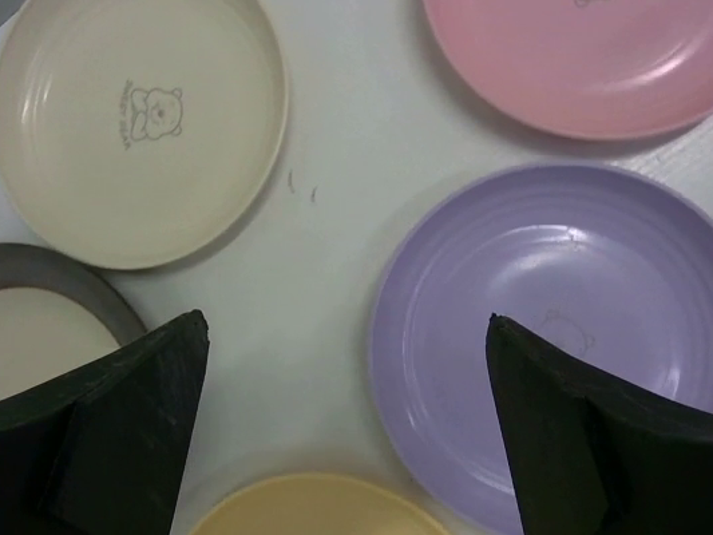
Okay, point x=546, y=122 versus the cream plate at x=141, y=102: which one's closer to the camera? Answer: point x=546, y=122
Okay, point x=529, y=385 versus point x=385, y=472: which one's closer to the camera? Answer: point x=529, y=385
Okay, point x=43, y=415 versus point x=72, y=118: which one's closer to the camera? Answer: point x=43, y=415
